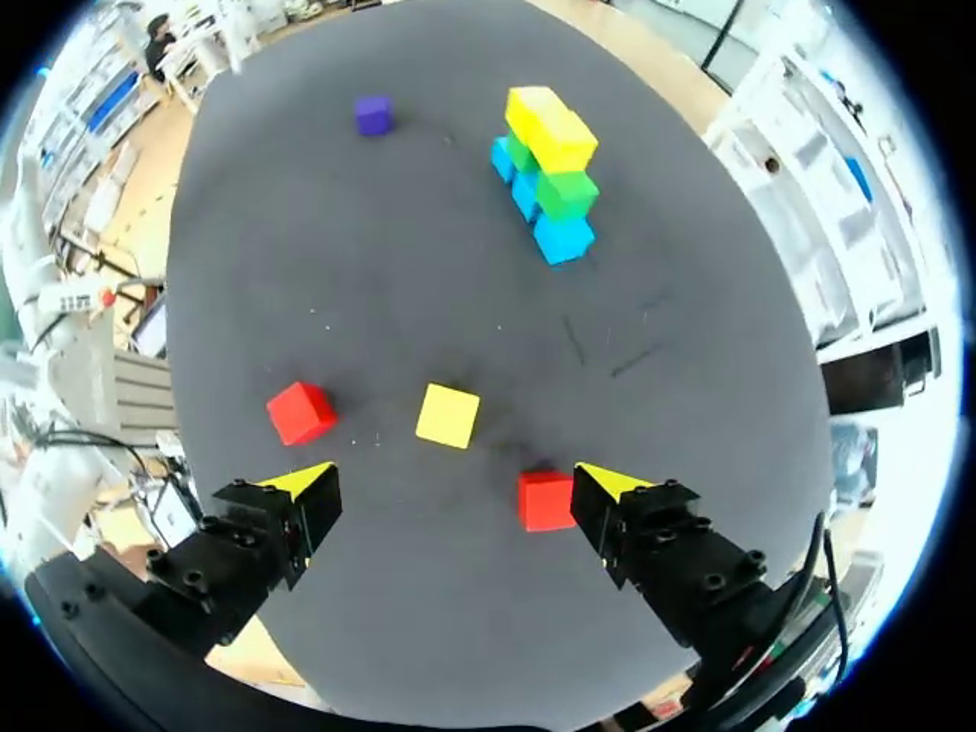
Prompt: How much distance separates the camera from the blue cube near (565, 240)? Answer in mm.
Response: 200

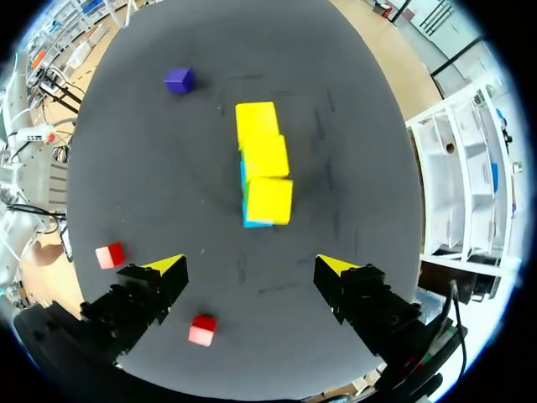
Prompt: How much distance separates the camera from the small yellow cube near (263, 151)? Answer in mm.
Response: 126

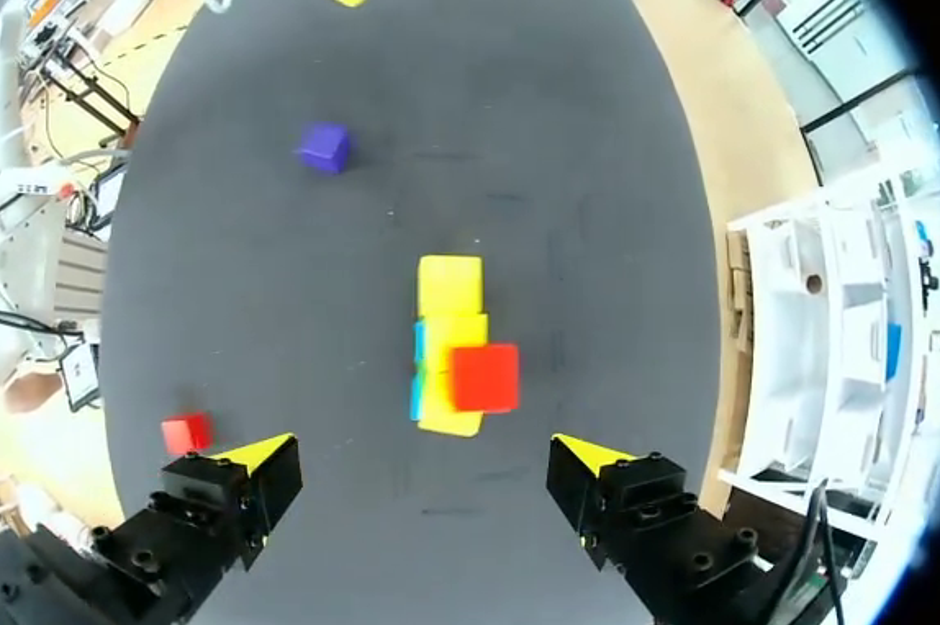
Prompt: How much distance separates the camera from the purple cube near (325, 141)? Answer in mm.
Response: 237

